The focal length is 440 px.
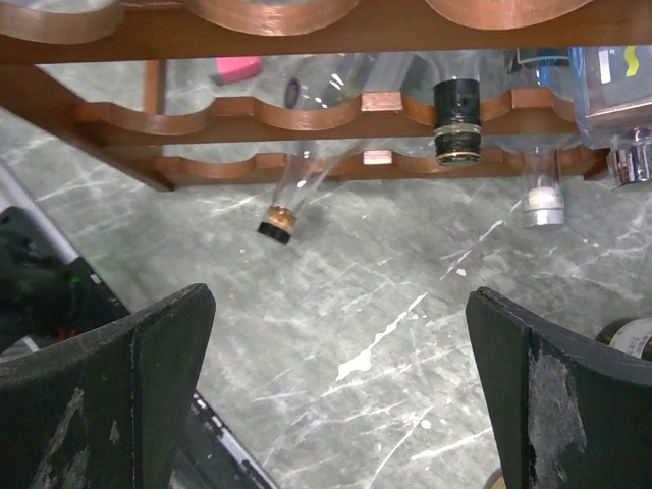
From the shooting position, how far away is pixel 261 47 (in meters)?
0.202

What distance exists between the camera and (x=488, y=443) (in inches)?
15.19

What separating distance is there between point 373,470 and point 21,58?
38.6cm

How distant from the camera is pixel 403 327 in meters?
0.406

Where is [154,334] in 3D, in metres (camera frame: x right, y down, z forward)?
(-0.042, 0.022, 0.111)

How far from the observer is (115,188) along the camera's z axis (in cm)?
45.1

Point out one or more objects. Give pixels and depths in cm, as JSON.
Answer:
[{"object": "dark-capped wine bottle", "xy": [455, 120], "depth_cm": 26.8}]

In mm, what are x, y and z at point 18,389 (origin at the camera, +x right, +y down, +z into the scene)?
(-46, 22, 70)

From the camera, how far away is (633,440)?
58mm

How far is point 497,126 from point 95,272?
386 mm

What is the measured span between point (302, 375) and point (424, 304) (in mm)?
131

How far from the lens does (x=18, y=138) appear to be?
0.468 metres

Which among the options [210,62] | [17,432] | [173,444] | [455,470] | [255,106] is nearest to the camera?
[17,432]

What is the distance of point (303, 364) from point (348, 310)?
65 millimetres

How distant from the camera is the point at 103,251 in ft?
1.455

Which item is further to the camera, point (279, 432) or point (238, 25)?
point (279, 432)

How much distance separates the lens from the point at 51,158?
1.515 feet
